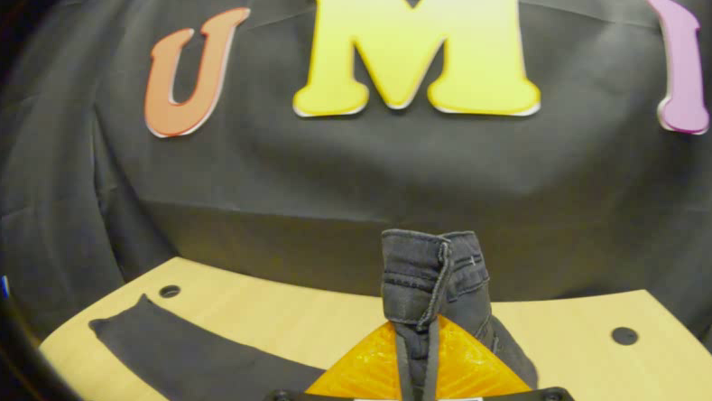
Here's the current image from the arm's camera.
I'm trying to figure out if the surface at (336, 84) or the surface at (274, 252) is closer to the camera. Which?
(A) the surface at (336, 84)
(B) the surface at (274, 252)
Answer:
A
how far the surface at (341, 333) from the surface at (336, 84)
(A) 496 millimetres
(B) 287 millimetres
Answer:
A
Tell me how far into the scene the surface at (402, 207) sits, measured from the camera.
(A) 306 millimetres
(B) 833 millimetres
(C) 1375 millimetres
(D) 505 millimetres
Answer:
D
The surface at (280, 356) is how far from the surface at (274, 252)?
(A) 1287 millimetres
(B) 588 millimetres
(C) 269 millimetres
Answer:
C
From where the camera is, is the surface at (280, 356) the more distant one compared to the surface at (341, 333)?
(A) No
(B) Yes
Answer:
A
How far from the camera would you say the surface at (608, 141) is?
(A) 161 millimetres
(B) 108 millimetres
(C) 356 millimetres
(D) 239 millimetres
Answer:
C
